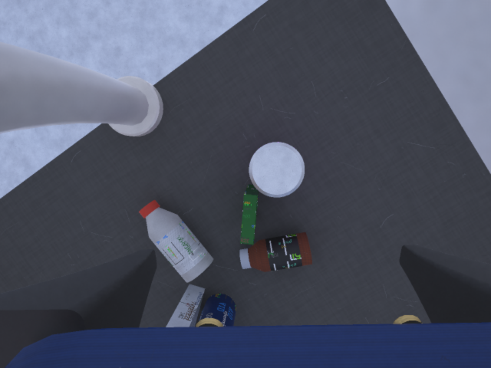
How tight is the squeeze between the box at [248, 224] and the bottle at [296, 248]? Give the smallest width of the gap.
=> 1.9 cm
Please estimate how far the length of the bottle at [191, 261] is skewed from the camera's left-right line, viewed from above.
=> 51°
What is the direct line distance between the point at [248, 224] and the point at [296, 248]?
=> 9.9 cm
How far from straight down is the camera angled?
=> 8°
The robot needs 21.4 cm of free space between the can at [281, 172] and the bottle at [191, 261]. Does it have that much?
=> no
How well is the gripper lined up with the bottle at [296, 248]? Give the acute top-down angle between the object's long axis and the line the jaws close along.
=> 10°
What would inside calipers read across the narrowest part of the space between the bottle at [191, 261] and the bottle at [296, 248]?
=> 4.4 cm
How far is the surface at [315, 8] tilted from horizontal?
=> 0°
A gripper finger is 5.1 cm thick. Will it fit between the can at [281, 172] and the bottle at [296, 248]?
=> yes
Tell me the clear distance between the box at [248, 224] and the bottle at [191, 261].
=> 7.0 cm
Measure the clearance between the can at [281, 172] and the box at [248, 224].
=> 0.7 cm
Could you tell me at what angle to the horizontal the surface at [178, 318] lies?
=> 90°
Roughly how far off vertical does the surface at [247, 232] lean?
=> 90°
